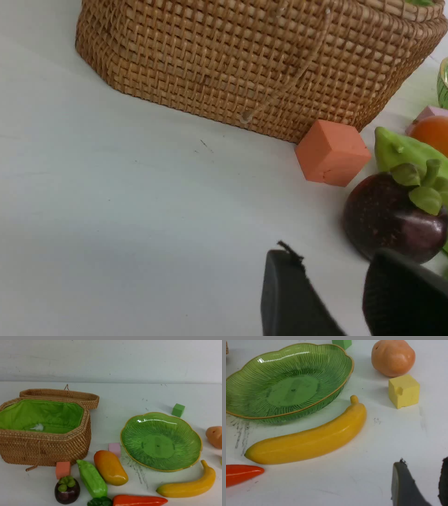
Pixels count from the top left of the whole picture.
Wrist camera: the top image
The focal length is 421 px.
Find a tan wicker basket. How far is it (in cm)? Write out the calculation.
Pixel: (240, 60)
Edge pixels: (96, 71), (413, 71)
Size in pixels = 413 - 96 = 317 px
Actual size: about 23.9 cm
Depth = focal length * actual size / size in pixels = 421 * 23.9 / 317 = 31.7 cm
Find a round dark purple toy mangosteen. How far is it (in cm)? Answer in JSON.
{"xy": [395, 219], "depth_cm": 25.9}
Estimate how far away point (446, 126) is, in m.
0.36
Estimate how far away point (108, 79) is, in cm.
32.0
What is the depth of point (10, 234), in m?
0.21
